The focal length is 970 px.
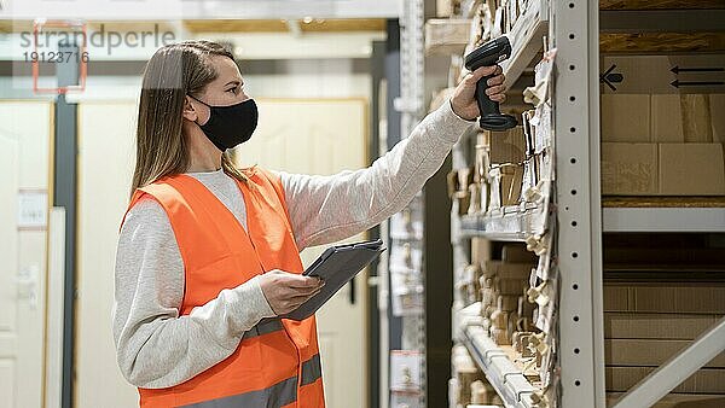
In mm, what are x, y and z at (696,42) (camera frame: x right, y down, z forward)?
(640, -309, 1850)

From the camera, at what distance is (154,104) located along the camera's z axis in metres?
1.97

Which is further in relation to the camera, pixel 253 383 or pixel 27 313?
pixel 27 313

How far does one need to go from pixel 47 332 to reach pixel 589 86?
1675mm

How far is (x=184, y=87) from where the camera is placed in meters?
1.89

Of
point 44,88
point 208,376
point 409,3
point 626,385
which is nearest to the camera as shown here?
point 626,385

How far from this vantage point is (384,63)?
274cm

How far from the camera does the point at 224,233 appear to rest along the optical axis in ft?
5.96

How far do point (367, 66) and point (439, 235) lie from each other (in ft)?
2.25

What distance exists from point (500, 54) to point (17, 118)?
1.35 m

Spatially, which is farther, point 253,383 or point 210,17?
point 210,17

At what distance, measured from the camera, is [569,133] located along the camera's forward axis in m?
1.39

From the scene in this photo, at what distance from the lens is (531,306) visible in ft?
7.54

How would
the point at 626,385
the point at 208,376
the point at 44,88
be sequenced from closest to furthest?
the point at 626,385
the point at 208,376
the point at 44,88

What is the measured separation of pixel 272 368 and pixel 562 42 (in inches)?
32.1

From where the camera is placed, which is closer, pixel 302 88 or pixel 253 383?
pixel 253 383

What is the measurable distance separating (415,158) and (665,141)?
554mm

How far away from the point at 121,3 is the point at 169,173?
0.72 meters

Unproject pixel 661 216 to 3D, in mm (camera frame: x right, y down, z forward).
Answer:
(440, 19, 1421)

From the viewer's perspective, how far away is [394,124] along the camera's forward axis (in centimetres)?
277

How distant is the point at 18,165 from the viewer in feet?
8.21

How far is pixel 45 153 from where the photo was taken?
2498 mm

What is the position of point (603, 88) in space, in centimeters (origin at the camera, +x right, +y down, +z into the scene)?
(40, -19, 159)
